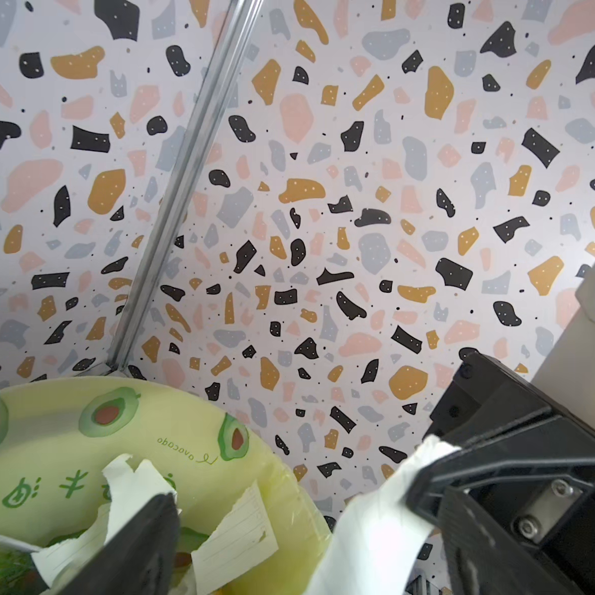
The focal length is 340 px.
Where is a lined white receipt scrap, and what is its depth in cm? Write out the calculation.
Pixel: (240, 544)
Endpoints: (215, 530), (255, 565)
Span in pixels = sqrt((255 - 215)^2 + (565 - 530)^2) = 53 px
True span: about 4.1 cm
Depth = focal length * true span / span in pixels = 340 * 4.1 / 53 = 26.3 cm
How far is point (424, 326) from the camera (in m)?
0.543
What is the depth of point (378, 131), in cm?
49.1
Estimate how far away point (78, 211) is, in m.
0.445
